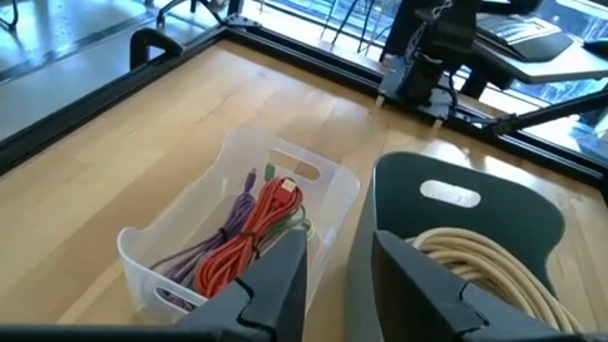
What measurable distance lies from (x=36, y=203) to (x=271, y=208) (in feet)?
0.695

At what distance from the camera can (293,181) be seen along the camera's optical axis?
0.417 meters

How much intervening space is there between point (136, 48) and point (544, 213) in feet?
1.902

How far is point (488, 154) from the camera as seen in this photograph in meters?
0.677

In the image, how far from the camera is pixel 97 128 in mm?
461

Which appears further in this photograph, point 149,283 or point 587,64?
point 587,64

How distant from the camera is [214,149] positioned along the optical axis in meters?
0.491

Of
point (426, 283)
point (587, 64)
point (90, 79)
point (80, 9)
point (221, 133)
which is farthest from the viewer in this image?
point (80, 9)

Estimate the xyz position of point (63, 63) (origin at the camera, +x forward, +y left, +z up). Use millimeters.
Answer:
(2053, 1231, 551)

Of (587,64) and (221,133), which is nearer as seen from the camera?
(221,133)

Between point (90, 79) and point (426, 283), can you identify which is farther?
point (90, 79)

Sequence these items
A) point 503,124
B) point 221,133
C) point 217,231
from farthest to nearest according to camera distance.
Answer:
1. point 503,124
2. point 221,133
3. point 217,231

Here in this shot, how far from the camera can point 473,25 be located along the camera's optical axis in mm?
611

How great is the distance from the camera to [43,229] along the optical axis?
0.343 meters

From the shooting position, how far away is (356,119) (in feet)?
2.118

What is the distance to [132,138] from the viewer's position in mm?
464

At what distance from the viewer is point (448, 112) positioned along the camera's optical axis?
0.706m

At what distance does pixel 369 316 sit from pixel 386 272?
212 mm

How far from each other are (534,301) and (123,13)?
2.975m

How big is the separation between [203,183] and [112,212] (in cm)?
8.9

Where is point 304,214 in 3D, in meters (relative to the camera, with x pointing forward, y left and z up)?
(0.420, 0.000, -0.045)

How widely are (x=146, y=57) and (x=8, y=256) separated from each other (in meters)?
0.380

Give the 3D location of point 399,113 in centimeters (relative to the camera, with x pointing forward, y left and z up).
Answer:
(70.1, -16.3, 9.9)
